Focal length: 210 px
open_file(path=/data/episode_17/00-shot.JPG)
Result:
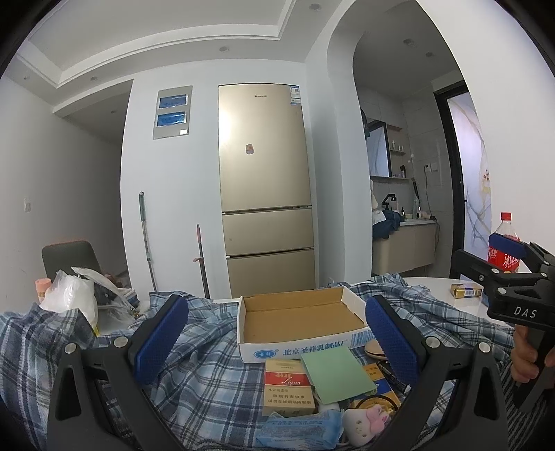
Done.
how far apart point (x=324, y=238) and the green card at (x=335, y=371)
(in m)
1.54 metres
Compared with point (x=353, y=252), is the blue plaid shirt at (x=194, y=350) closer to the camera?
Yes
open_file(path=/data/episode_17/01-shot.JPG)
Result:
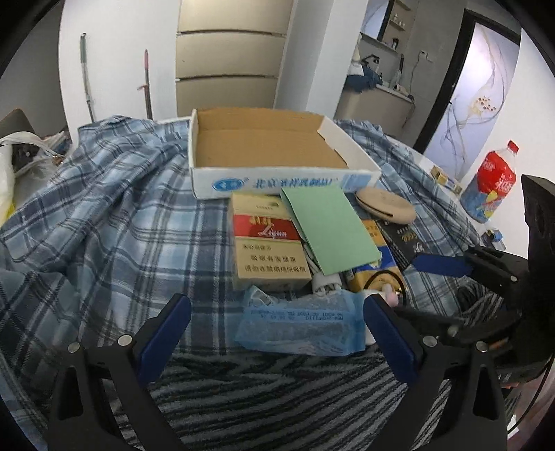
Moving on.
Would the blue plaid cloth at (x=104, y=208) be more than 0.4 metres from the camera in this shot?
No
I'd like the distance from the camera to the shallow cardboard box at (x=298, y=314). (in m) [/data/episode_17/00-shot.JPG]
0.43 metres
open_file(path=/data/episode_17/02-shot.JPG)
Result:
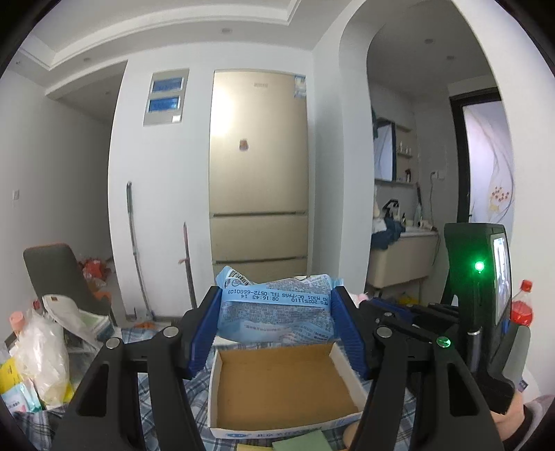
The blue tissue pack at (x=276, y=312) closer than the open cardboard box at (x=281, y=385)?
Yes
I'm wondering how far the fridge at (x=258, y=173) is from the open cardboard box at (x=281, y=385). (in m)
0.94 metres
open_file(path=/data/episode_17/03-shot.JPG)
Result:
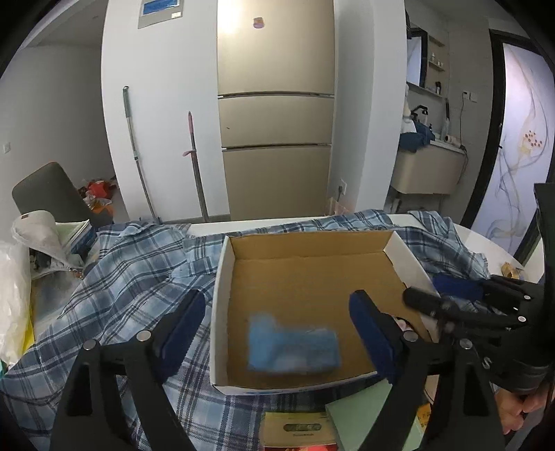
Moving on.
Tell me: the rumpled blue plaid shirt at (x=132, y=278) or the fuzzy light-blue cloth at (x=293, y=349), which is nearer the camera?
The fuzzy light-blue cloth
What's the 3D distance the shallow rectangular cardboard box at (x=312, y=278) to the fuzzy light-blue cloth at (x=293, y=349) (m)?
0.11 metres
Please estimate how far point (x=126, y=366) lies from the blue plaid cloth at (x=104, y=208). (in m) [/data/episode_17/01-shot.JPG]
0.18 metres
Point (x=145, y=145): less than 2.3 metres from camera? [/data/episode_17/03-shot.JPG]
Yes
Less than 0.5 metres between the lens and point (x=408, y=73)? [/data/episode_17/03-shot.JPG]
No
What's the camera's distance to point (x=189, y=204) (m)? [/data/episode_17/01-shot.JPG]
0.21 metres
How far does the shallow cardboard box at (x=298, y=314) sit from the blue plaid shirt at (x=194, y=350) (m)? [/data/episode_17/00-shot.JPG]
0.23 metres
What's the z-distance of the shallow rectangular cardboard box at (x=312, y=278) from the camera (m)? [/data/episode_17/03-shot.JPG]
0.26 metres
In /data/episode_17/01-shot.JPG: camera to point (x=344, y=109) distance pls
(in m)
1.29 metres
